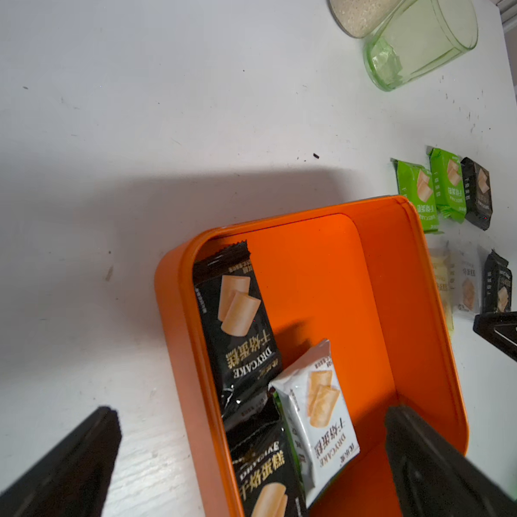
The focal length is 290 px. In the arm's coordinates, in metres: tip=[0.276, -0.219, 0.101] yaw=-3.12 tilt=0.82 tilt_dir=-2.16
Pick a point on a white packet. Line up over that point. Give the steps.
White packet: at (309, 392)
Spot straight below the gripper: (213, 392)
Gap right in the image ≈ 0.071 m
Gap up in the image ≈ -0.015 m
Image right, in the arm's axes = (cos(yaw), sin(yaw)) = (cos(-3.12), sin(-3.12)) = (-1.000, -0.022)
Image up, in the arm's axes = (-sin(yaw), cos(yaw)) = (0.022, -1.000)
Move = gap right × image right + gap up × image up = 0.071 × (-1.000, -0.022) + (-0.015) × (0.022, -1.000) = (-0.071, 0.013) m
Goal = tip + move = (0.276, -0.219) + (-0.071, 0.013) = (0.205, -0.206) m
Length of the move = √((-0.071)² + 0.013²) = 0.072 m
Lined up to begin with (within 0.02 m)? 0.072 ≥ 0.02, so no
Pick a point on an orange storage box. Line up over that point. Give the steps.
Orange storage box: at (341, 261)
Spot straight below the gripper: (213, 392)
Gap right in the image ≈ 0.138 m
Gap up in the image ≈ 0.069 m
Image right, in the arm's axes = (cos(yaw), sin(yaw)) = (cos(-3.12), sin(-3.12)) = (-1.000, -0.022)
Image up, in the arm's axes = (-sin(yaw), cos(yaw)) = (0.022, -1.000)
Move = gap right × image right + gap up × image up = 0.138 × (-1.000, -0.022) + 0.069 × (0.022, -1.000) = (-0.136, -0.072) m
Goal = tip + move = (0.276, -0.219) + (-0.136, -0.072) = (0.140, -0.291) m
Length of the move = √((-0.136)² + (-0.072)²) = 0.154 m
Lined up to begin with (within 0.02 m)? 0.154 ≥ 0.02, so no
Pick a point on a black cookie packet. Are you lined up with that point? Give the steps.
Black cookie packet: at (496, 272)
Spot straight below the gripper: (213, 392)
Gap right in the image ≈ 0.394 m
Gap up in the image ≈ 0.073 m
Image right, in the arm's axes = (cos(yaw), sin(yaw)) = (cos(-3.12), sin(-3.12)) = (-1.000, -0.022)
Image up, in the arm's axes = (-sin(yaw), cos(yaw)) = (0.022, -1.000)
Move = gap right × image right + gap up × image up = 0.394 × (-1.000, -0.022) + 0.073 × (0.022, -1.000) = (-0.392, -0.082) m
Goal = tip + move = (0.276, -0.219) + (-0.392, -0.082) = (-0.116, -0.301) m
Length of the move = √((-0.392)² + (-0.082)²) = 0.400 m
Lined up (within 0.02 m)? 0.400 ≥ 0.02, so no
